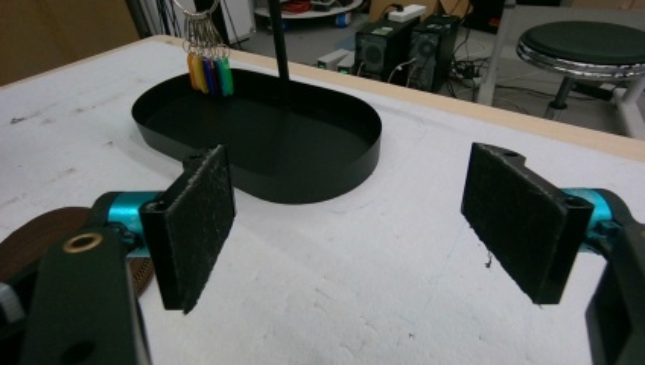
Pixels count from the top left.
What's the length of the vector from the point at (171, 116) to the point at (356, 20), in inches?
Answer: 112.0
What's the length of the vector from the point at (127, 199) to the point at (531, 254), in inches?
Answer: 4.0
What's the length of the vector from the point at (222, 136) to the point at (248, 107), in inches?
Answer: 2.6
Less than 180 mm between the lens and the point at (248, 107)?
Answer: no
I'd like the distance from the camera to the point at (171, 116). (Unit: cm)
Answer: 40.6
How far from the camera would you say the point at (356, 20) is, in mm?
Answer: 2873
